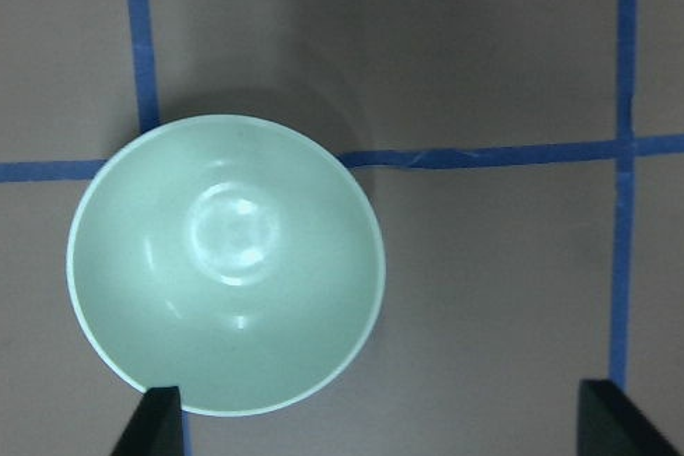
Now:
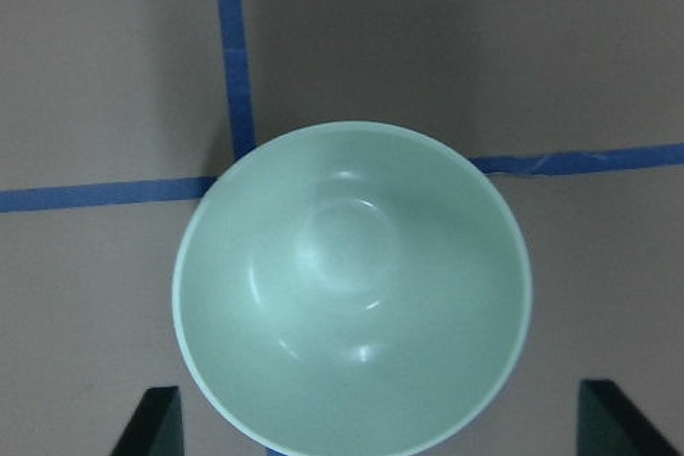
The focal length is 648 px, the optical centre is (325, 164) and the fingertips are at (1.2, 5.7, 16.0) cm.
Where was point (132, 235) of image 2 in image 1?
[48, 209]
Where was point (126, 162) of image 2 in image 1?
[43, 144]
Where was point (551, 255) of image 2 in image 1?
[423, 239]
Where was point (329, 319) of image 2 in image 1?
[217, 290]
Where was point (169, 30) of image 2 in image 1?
[83, 26]
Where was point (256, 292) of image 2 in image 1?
[152, 263]
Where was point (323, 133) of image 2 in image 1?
[206, 124]
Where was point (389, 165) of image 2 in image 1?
[270, 156]
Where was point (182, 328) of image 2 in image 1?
[75, 290]
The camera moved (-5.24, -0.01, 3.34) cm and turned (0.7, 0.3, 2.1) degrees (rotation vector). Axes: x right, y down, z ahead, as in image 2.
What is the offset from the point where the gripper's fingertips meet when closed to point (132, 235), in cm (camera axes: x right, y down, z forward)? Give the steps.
Same point in image 1: (48, 209)
Lens distortion: small
Corrected for the turn = (48, 209) rotated by (-0.7, -0.3, -2.1) degrees = (46, 227)
Shift in x = 46 − 132 = -86 px
Pixels from centre = 46 − 325 = -279 px
Depth = (focal length × move right − pixels from centre × move ahead) ÷ shift = (648 × (-5.24) − (-279) × 3.34) ÷ (-86) = (-3395.52 − (-931.86)) ÷ (-86) = -2463.66 ÷ (-86) = 28.6 cm
Right of the camera = (x − centre x) × depth ÷ focal length = (132 − 325) × 28.6 ÷ 648 = -8.5 cm
Down from the camera = (y − centre y) × depth ÷ focal length = (235 − 164) × 28.6 ÷ 648 = 3.1 cm
From the fingertips = (right, down, depth) − fingertips = (-8.5, 3.1, 28.6) − (1.2, 5.7, 16.0) = (-9.7, -2.6, 12.6) cm
Would closing now pinch that exact spot? no
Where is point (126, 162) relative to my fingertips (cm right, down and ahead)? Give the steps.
Same point in image 1: (43, 144)
Lens distortion: small
Corrected for the turn = (43, 144) rotated by (-0.7, -0.3, -2.1) degrees = (39, 162)
Shift in x = 39 − 126 = -87 px
Pixels from centre = 39 − 325 = -286 px
Depth = (focal length × move right − pixels from centre × move ahead) ÷ shift = (648 × (-5.24) − (-286) × 3.34) ÷ (-87) = (-3395.52 − (-955.24)) ÷ (-87) = -2440.28 ÷ (-87) = 28.0 cm
Right of the camera = (x − centre x) × depth ÷ focal length = (126 − 325) × 28.0 ÷ 648 = -8.6 cm
Down from the camera = (y − centre y) × depth ÷ focal length = (162 − 164) × 28.0 ÷ 648 = -0.1 cm
From the fingertips = (right, down, depth) − fingertips = (-8.6, -0.1, 28.0) − (1.2, 5.7, 16.0) = (-9.8, -5.8, 12.0) cm
Would closing now pinch that exact spot? no
